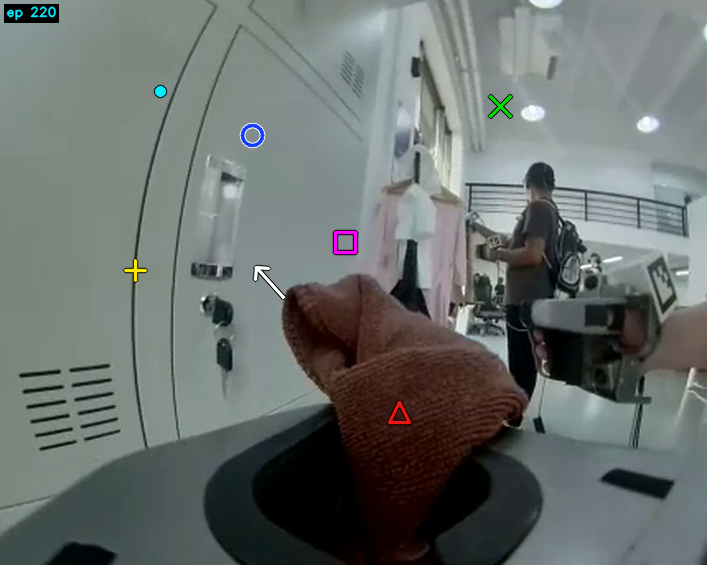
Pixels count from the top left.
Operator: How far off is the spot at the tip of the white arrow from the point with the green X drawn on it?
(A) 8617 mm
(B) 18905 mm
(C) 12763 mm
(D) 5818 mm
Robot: D
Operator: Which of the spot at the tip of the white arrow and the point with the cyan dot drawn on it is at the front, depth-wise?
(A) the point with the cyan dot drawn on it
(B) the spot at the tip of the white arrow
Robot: A
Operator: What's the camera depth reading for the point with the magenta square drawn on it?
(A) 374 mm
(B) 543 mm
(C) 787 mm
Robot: A
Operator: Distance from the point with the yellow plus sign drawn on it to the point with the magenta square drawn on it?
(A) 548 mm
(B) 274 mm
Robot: B
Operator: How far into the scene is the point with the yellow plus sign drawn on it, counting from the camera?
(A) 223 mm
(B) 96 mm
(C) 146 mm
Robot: C
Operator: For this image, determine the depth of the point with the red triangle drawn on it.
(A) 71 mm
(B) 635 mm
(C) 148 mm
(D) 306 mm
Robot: A
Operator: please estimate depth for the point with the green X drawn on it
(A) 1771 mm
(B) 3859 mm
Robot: B
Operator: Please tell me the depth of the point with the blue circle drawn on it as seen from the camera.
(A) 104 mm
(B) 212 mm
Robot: B
